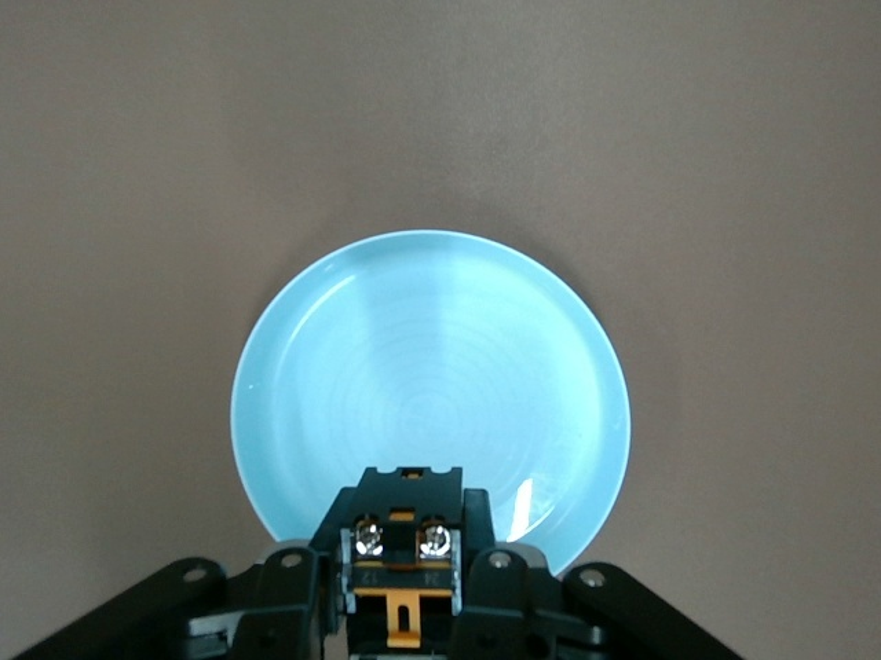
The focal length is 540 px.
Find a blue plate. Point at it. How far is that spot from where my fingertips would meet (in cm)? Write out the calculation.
Where the fingertips would meet: at (411, 537), depth ≈ 16.4 cm
Blue plate: at (435, 349), depth ≈ 25.9 cm
Ahead = object depth − fingertip depth = 25.9 − 16.4 = 9.5 cm
Right of the fingertips ≈ 0.6 cm
Down from the fingertips ≈ -5.5 cm
Distance = √(ahead² + right² + down²) = √(9.5² + 0.6² + (-5.5)²) = 11.0 cm
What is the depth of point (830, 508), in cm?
26.5
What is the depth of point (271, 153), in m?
0.253
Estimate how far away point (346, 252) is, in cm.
24.2
